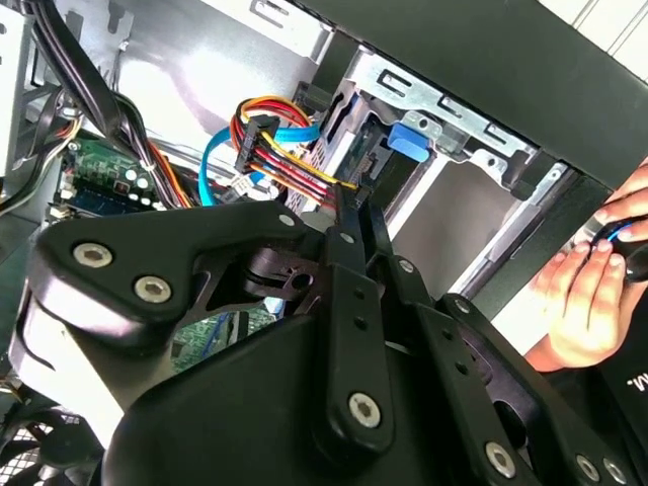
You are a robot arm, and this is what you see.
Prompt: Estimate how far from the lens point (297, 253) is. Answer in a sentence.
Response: The z-distance from the camera to point (297, 253) is 11 centimetres.

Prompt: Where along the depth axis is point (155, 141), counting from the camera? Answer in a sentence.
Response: From the lens, point (155, 141) is about 31 centimetres away.

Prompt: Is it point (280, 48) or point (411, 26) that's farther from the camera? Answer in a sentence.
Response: Of the pair point (280, 48) and point (411, 26), the one farther out is point (280, 48).

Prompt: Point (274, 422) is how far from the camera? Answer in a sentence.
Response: Point (274, 422) lies at roughly 6 centimetres from the camera.

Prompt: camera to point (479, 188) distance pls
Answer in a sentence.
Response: Seen from the camera, point (479, 188) lies at a depth of 23 centimetres.

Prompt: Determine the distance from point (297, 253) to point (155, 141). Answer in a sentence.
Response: The estimated distance from point (155, 141) to point (297, 253) is 25 centimetres.

